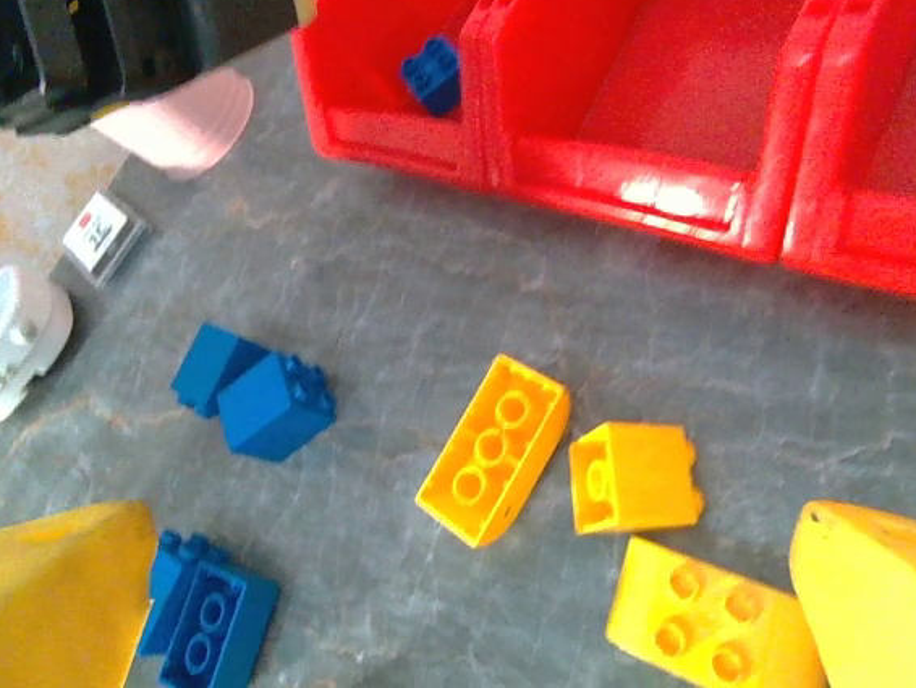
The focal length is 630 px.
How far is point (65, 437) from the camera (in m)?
0.40
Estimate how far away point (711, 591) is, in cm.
18.5
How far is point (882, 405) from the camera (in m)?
0.20
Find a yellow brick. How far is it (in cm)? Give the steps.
Location: (486, 473)
Endpoints: (452, 531), (541, 375)
Size in the image = sqrt((541 - 452)^2 + (531 - 375)^2) = 180 px
Real size: about 6.5 cm
Depth = focal length * real size / size in the image = 630 * 6.5 / 180 = 22.8 cm
